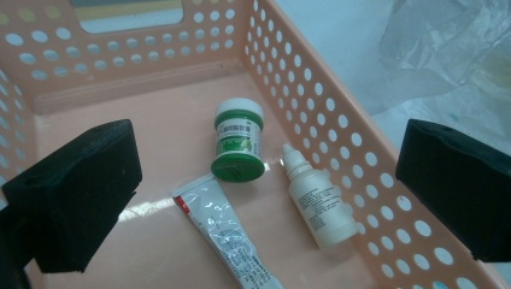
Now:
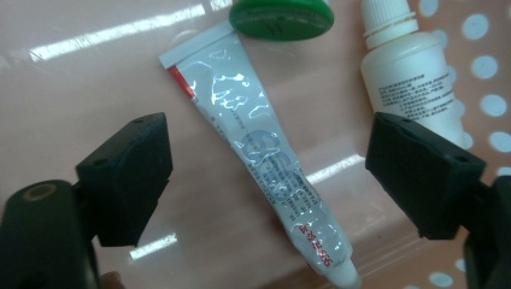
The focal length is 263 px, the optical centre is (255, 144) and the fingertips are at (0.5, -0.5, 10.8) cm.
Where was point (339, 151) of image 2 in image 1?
[286, 250]
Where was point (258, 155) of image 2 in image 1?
[228, 245]
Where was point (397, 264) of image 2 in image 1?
out of view
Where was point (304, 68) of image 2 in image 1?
[257, 195]
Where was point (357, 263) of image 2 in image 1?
out of view
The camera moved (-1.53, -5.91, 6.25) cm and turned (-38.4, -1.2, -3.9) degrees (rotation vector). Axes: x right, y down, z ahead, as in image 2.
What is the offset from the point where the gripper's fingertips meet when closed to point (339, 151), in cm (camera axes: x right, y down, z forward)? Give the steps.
Match in image 1: (286, 250)
Lens distortion: small
With the camera's turn undone = (286, 250) rotated by (38.4, 1.2, 3.9) degrees = (290, 69)
Shift in y = 69 − 151 = -82 px
Pixels from centre = 69 − 144 = -75 px
Depth = (focal length × move down − pixels from centre × move ahead) ÷ shift = (263 × (-5.91) − (-75) × 6.25) ÷ (-82) = (-1554.33 − (-468.75)) ÷ (-82) = -1085.58 ÷ (-82) = 13.2 cm
Right of the camera = (x − centre x) × depth ÷ focal length = (339 − 255) × 13.2 ÷ 263 = 4.2 cm
Down from the camera = (y − centre y) × depth ÷ focal length = (151 − 144) × 13.2 ÷ 263 = 0.4 cm
Offset = (right, down, depth) − fingertips = (4.2, 0.4, 13.2) − (0.5, -0.5, 10.8) = (3.7, 0.9, 2.4) cm
Between the fingers? no
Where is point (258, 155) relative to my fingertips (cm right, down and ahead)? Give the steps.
Match in image 1: (228, 245)
Lens distortion: small
With the camera's turn undone = (228, 245) rotated by (38.4, 1.2, 3.9) degrees = (234, 60)
Shift in y = 60 − 155 = -95 px
Pixels from centre = 60 − 144 = -84 px
Depth = (focal length × move down − pixels from centre × move ahead) ÷ shift = (263 × (-5.91) − (-84) × 6.25) ÷ (-95) = (-1554.33 − (-525)) ÷ (-95) = -1029.33 ÷ (-95) = 10.8 cm
Right of the camera = (x − centre x) × depth ÷ focal length = (258 − 255) × 10.8 ÷ 263 = 0.1 cm
Down from the camera = (y − centre y) × depth ÷ focal length = (155 − 144) × 10.8 ÷ 263 = 0.5 cm
Offset = (right, down, depth) − fingertips = (0.1, 0.5, 10.8) − (0.5, -0.5, 10.8) = (-0.4, 1.0, 0.0) cm
Between the fingers? yes
